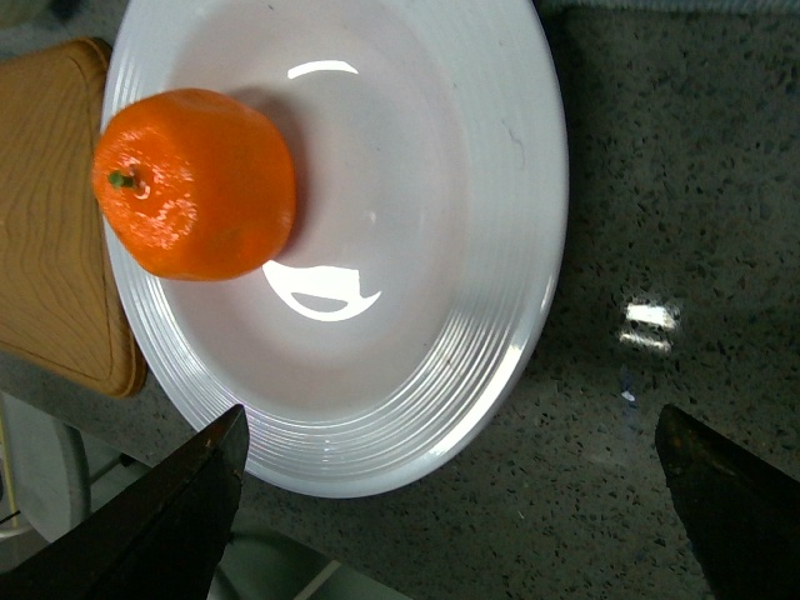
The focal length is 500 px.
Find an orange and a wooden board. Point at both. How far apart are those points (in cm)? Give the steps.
Orange: at (193, 174), depth ~ 16.2 cm
Wooden board: at (63, 318), depth ~ 32.7 cm
Difference in the image plane ~ 16.4 cm
Depth difference = 32.7 - 16.2 = 16.5 cm
Total distance = sqrt(difference in the image plane**2 + depth difference**2) = sqrt(16.4**2 + 16.5**2) = 23.3 cm
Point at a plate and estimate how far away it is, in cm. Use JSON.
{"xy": [376, 344], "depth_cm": 19.2}
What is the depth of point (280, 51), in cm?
19.2
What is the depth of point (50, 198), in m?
0.31
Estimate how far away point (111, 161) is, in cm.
17.1
